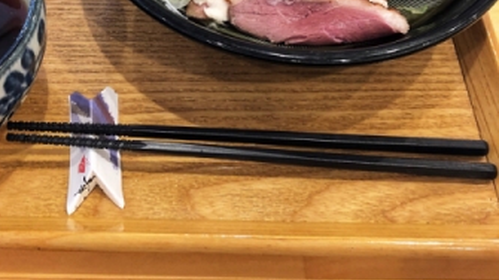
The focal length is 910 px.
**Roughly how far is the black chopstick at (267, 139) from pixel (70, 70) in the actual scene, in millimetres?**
108 millimeters

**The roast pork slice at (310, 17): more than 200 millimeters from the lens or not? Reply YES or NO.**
YES

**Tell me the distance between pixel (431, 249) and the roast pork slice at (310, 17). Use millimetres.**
124 millimeters

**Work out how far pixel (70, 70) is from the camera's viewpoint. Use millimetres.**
460 millimeters

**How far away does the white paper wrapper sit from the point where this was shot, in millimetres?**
414 millimeters

